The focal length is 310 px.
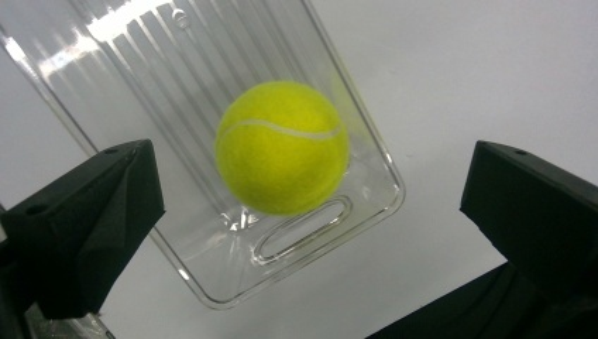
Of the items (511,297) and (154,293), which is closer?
(154,293)

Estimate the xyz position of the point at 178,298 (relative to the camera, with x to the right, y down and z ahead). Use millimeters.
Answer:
(-83, 89, 209)

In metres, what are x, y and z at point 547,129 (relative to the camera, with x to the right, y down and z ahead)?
(0.173, -0.028, 0.212)

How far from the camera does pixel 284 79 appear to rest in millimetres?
185

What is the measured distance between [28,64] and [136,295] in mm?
154

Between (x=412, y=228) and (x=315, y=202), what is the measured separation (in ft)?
0.355

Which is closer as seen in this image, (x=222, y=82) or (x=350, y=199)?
(x=222, y=82)

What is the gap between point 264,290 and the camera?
21.5 centimetres

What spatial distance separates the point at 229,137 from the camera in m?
0.133

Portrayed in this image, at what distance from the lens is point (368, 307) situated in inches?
8.98

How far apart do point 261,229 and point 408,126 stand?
0.389ft

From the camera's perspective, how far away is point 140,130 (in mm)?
183

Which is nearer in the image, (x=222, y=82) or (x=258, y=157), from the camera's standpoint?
(x=258, y=157)

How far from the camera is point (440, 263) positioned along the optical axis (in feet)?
0.743

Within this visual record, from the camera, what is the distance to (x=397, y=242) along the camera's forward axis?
218 millimetres

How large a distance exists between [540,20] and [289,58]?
16.3 centimetres

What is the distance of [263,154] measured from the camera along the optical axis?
0.127m
